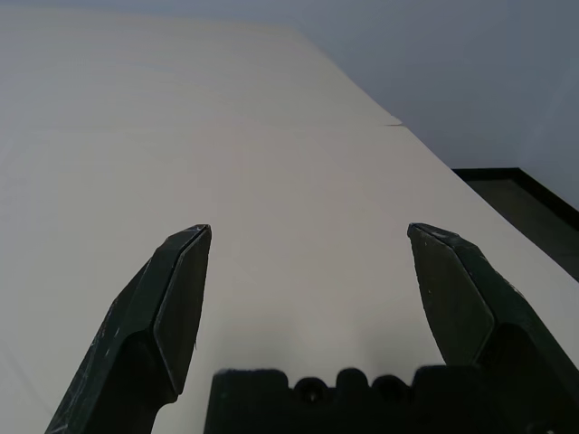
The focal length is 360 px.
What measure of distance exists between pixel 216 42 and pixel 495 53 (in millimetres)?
995

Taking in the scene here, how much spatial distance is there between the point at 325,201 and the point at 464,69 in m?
1.164

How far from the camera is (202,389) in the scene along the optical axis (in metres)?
0.165

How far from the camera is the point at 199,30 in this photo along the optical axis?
0.731m

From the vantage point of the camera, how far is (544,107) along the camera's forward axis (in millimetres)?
1410

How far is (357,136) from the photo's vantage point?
16.03 inches

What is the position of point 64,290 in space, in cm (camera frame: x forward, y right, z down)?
(19.9, -12.3, 4.2)

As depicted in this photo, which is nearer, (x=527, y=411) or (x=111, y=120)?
(x=527, y=411)

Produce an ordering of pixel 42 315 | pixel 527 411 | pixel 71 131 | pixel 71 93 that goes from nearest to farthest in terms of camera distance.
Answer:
pixel 527 411
pixel 42 315
pixel 71 131
pixel 71 93

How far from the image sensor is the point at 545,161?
159.2 cm

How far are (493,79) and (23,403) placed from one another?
150.5 centimetres

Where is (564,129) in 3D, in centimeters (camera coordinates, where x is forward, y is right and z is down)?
(148.5, 117.9, -36.2)

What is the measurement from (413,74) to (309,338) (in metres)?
1.161

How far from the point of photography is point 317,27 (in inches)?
37.03

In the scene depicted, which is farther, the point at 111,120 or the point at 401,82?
the point at 401,82

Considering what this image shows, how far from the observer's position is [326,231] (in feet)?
0.869

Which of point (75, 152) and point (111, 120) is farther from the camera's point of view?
point (111, 120)

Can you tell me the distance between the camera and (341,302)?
0.213 metres

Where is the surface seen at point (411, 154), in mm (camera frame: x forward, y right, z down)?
(386, 137, -67)

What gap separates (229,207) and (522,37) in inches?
53.06

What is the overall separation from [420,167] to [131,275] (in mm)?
286

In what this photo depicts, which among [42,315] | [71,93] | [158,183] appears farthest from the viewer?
[71,93]

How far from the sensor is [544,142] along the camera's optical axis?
1556 mm
